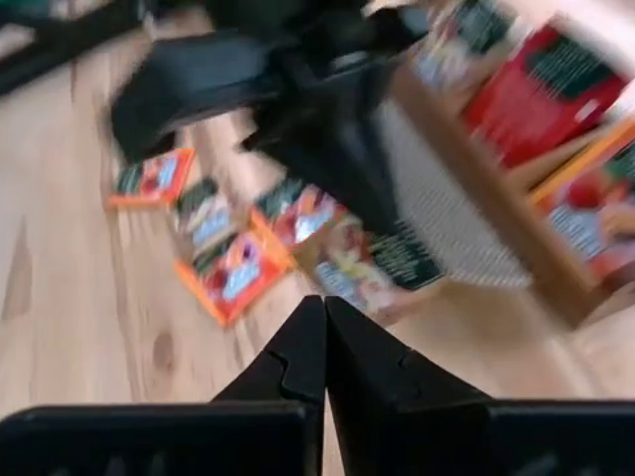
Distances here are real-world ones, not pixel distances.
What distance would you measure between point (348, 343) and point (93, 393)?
0.298 metres

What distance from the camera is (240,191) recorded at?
1.194ft

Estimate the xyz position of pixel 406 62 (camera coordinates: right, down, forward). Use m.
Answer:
(0.066, -0.131, 0.324)

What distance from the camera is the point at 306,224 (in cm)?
32.8

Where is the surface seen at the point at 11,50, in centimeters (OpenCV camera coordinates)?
(-42.7, -26.1, 56.3)

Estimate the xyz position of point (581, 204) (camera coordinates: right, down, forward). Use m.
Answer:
(0.142, -0.018, 0.241)

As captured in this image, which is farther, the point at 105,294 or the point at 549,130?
the point at 105,294

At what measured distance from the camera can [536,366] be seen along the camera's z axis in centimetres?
25.0

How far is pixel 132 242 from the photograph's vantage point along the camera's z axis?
36.6 centimetres

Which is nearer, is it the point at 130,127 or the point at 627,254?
the point at 130,127

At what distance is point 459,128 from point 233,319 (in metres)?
0.199

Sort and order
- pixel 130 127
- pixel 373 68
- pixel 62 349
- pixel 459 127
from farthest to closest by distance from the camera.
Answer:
1. pixel 62 349
2. pixel 459 127
3. pixel 373 68
4. pixel 130 127

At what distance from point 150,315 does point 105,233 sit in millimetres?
106

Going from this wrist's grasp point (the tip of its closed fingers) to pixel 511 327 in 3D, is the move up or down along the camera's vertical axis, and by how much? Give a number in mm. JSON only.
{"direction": "down", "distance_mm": 35}

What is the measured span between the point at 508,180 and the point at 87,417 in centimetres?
25.6

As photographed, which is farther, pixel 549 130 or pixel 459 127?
pixel 459 127

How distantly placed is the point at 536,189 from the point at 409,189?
3.39 inches

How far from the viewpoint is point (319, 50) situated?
17.6 centimetres

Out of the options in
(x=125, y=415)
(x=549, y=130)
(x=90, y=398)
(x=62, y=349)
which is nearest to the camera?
(x=125, y=415)

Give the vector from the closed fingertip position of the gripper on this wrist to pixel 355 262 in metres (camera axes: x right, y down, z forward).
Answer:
(0.016, -0.006, 0.116)

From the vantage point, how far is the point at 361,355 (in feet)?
0.241

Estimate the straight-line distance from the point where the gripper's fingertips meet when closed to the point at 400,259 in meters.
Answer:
0.111

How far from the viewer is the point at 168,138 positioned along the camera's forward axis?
0.141 m

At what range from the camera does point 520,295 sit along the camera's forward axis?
0.272 metres

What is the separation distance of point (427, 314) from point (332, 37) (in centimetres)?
17.9

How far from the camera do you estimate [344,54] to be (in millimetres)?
184

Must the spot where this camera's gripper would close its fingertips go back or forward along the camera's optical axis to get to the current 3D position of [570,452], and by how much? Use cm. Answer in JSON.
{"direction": "back", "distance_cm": 7.2}
